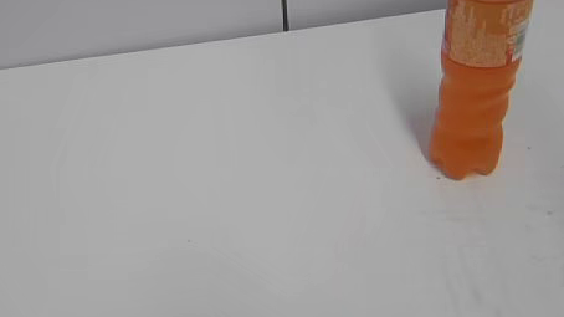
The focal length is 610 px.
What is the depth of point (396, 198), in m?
0.54
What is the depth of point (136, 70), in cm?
71.3
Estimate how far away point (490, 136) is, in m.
0.52
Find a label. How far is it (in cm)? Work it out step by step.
Position in the image: (483, 31)
Opposite edges: (446, 27), (526, 32)
Apparent size = √((526 - 446)² + (32 - 27)²) = 80 px
Physical size ≈ 5.9 cm
Distance from the camera = focal length · physical size / apparent size = 610 · 5.9 / 80 = 45.0 cm
